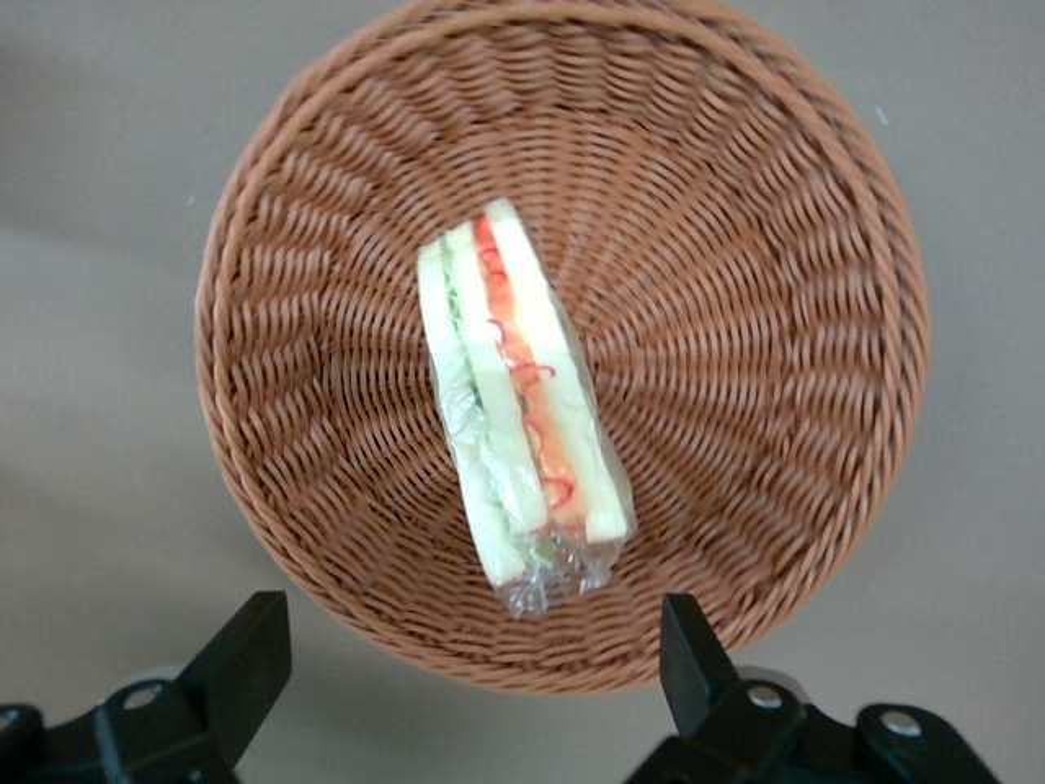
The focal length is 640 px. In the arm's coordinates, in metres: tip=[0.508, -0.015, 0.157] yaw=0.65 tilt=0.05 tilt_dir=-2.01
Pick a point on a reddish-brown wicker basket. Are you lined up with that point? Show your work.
Reddish-brown wicker basket: pixel (768, 327)
Where the gripper would land: (495, 532)
Error right in the image ≈ 0.117 m
Error up in the image ≈ 0.060 m
Image right, in the arm's axes = (cos(yaw), sin(yaw)) = (cos(0.65), sin(0.65)) = (0.796, 0.605)
Image up, in the arm's axes = (-sin(yaw), cos(yaw)) = (-0.605, 0.796)
Move = error right × image right + error up × image up = 0.117 × (0.796, 0.605) + 0.060 × (-0.605, 0.796) = (0.057, 0.119) m
Goal = tip + move = (0.508, -0.015) + (0.057, 0.119) = (0.565, 0.104) m
Length of the move = √(0.057² + 0.119²) = 0.132 m
Lined up (within 0.02 m)? 0.132 ≥ 0.02, so no
